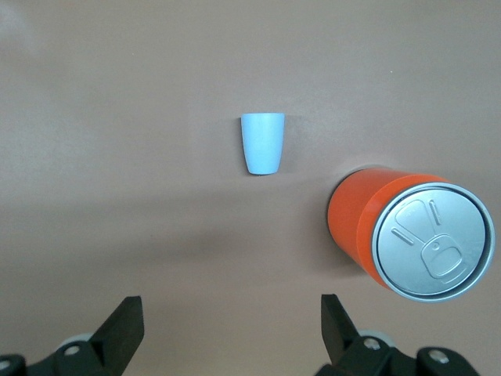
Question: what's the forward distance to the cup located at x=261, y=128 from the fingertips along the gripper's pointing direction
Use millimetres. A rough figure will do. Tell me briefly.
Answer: Roughly 370 millimetres.

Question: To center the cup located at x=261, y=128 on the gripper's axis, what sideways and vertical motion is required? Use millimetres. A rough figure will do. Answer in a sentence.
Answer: The gripper should go 30 millimetres right and 121 millimetres up.

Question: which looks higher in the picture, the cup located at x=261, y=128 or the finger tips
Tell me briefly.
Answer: The cup located at x=261, y=128 is higher in the picture.

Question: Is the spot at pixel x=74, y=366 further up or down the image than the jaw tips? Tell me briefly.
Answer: The spot at pixel x=74, y=366 is further down in the image.

